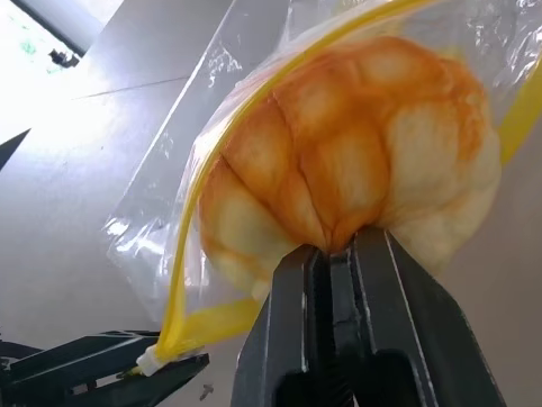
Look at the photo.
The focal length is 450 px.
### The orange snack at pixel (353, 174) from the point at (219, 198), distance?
around 29 mm

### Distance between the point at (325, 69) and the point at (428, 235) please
around 42 mm

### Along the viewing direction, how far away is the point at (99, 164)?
around 473 mm

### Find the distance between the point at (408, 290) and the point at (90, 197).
around 425 mm

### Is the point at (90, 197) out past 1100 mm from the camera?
no

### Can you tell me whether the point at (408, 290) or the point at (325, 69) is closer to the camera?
the point at (408, 290)

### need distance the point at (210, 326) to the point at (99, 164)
around 400 mm

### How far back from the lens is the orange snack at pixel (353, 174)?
around 84 mm

